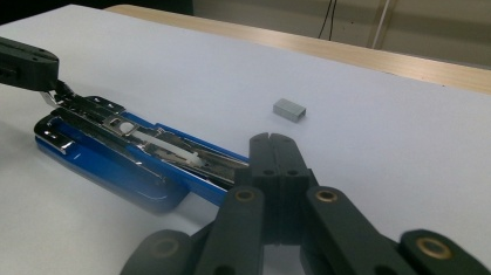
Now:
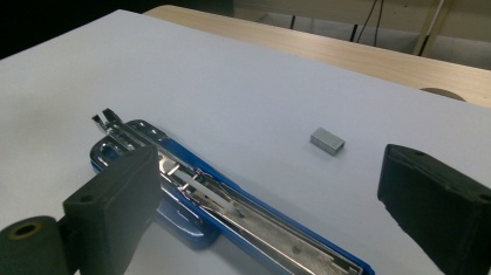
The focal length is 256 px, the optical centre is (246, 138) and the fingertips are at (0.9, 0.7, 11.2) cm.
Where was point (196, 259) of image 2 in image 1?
[157, 221]
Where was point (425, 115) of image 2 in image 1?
[376, 88]
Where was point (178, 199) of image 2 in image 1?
[138, 161]
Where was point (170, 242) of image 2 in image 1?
[127, 209]
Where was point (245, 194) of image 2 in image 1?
[211, 146]
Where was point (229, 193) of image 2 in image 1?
[193, 147]
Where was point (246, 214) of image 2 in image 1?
[213, 163]
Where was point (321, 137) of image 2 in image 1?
[283, 105]
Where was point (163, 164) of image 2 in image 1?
[120, 127]
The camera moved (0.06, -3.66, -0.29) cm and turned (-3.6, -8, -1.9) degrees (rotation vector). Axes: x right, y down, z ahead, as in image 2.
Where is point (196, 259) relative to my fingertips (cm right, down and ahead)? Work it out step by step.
Match in image 1: (157, 221)
Lens distortion: small
Without the rotation = (157, 221) rotated by (3.6, 8, 1.9) degrees = (194, 199)
Shift in y = 199 - 259 = -60 px
Pixels from centre = 199 - 138 = 61 px
Depth = (focal length × move down - pixels from centre × move ahead) / shift = (256 × (-3.66) - 61 × (-0.29)) / (-60) = (-936.96 - (-17.69)) / (-60) = -919.27 / (-60) = 15.3 cm
Right of the camera = (x - centre x) × depth / focal length = (196 - 246) × 15.3 / 256 = -3.0 cm
Down from the camera = (y - centre y) × depth / focal length = (259 - 138) × 15.3 / 256 = 7.2 cm
From the fingertips = (right, down, depth) - fingertips = (-3.0, 7.2, 15.3) - (0.9, 0.7, 11.2) = (-3.9, 6.5, 4.1) cm
Between the fingers? no
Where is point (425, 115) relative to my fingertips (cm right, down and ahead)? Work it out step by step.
Match in image 1: (376, 88)
Lens distortion: small
Without the rotation = (376, 88) rotated by (3.6, 8, 1.9) degrees = (429, 71)
Shift in y = 71 - 115 = -44 px
Pixels from centre = 71 - 138 = -67 px
Depth = (focal length × move down - pixels from centre × move ahead) / shift = (256 × (-3.66) - (-67) × (-0.29)) / (-44) = (-936.96 - 19.43) / (-44) = -956.39 / (-44) = 21.7 cm
Right of the camera ≈ 15.4 cm
Down from the camera ≈ -2.0 cm
From the fingertips = (right, down, depth) - fingertips = (15.4, -2.0, 21.7) - (0.9, 0.7, 11.2) = (14.5, -2.7, 10.5) cm
Between the fingers? no
